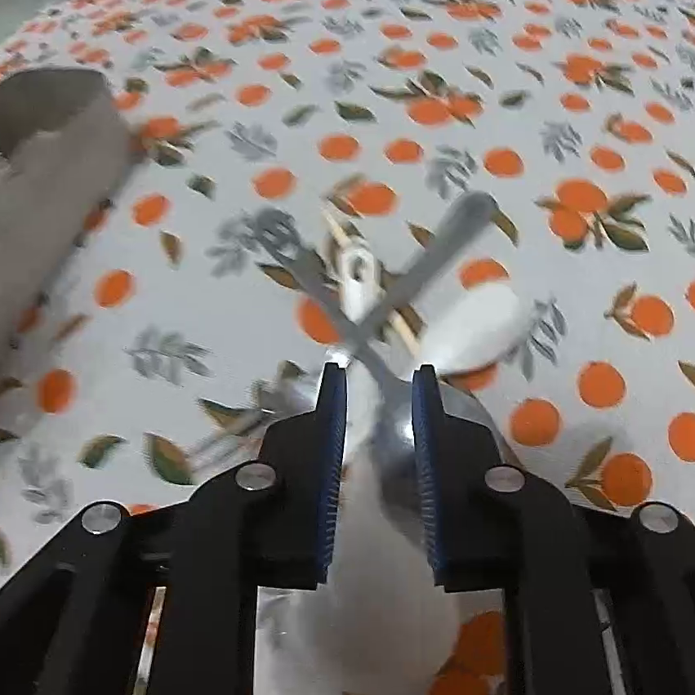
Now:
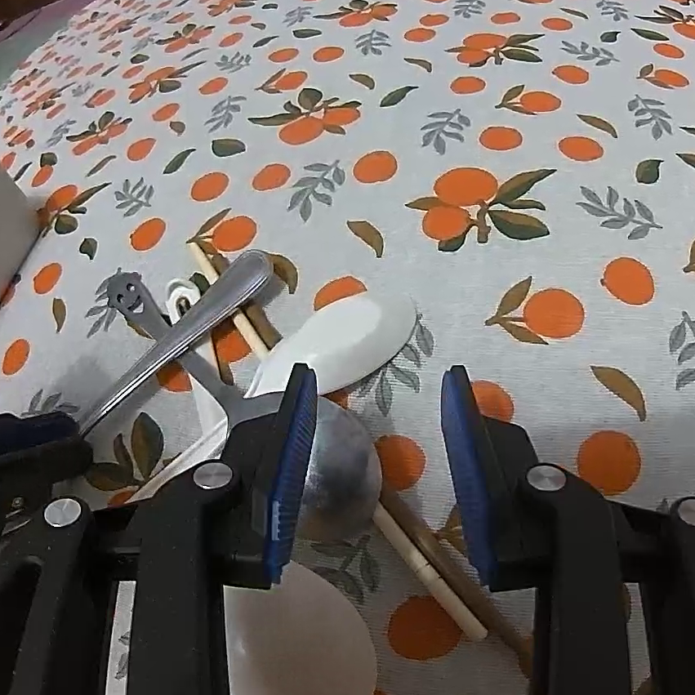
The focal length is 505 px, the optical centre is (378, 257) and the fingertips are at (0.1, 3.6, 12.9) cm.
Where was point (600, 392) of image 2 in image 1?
[684, 382]
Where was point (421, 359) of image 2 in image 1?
[557, 337]
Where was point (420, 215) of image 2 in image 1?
[546, 214]
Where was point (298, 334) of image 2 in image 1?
[452, 304]
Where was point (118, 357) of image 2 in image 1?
[253, 302]
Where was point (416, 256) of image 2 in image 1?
[546, 249]
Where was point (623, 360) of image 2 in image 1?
out of view
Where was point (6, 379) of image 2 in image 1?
[103, 311]
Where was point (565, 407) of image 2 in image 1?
[660, 390]
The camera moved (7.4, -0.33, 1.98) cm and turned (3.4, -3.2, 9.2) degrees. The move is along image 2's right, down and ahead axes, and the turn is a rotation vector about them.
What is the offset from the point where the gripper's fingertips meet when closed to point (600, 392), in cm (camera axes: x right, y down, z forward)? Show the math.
In image 1: (684, 382)
Lens distortion: too large to triangulate
Estimated depth ≈ 14.9 cm
Right of the camera ≈ 7.3 cm
Down from the camera ≈ 4.4 cm
From the fingertips = (right, down, depth) − fingertips = (7.3, 4.4, 14.9) − (0.1, 3.6, 12.9) = (7.2, 0.8, 2.0) cm
Between the fingers? no
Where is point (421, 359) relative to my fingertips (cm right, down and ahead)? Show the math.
In image 1: (557, 337)
Lens distortion: small
Corrected for the turn = (557, 337) rotated by (-3.4, 3.2, -9.2) degrees = (605, 337)
Disparity in x = 605 − 421 = 184 px
Pixels from centre = 605 − 378 = 227 px
Depth = (focal length × move right − pixels from centre × move ahead) / disparity = (505 × 7.4 − 227 × 1.98) / 184 = (3737 − 449.46) / 184 = 3287.54 / 184 = 17.9 cm
Right of the camera = (x − centre x) × depth / focal length = (421 − 378) × 17.9 / 505 = 1.5 cm
Down from the camera = (y − centre y) × depth / focal length = (359 − 257) × 17.9 / 505 = 3.6 cm
From the fingertips = (right, down, depth) − fingertips = (1.5, 3.6, 17.9) − (0.1, 3.6, 12.9) = (1.4, 0.0, 5.0) cm
Between the fingers? no
